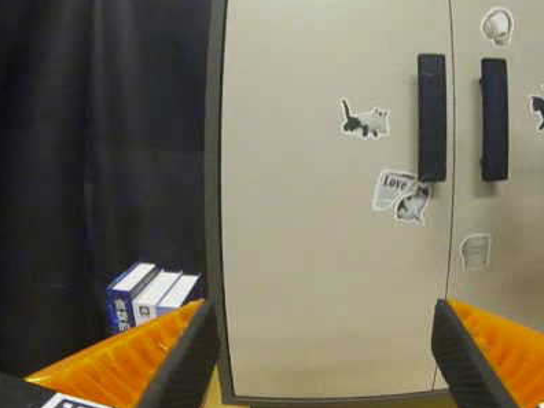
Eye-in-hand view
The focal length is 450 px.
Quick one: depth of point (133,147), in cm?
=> 90.6 cm.
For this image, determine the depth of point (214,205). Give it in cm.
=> 45.2 cm.
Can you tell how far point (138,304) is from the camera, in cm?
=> 58.0 cm.
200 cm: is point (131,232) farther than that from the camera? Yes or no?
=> No.
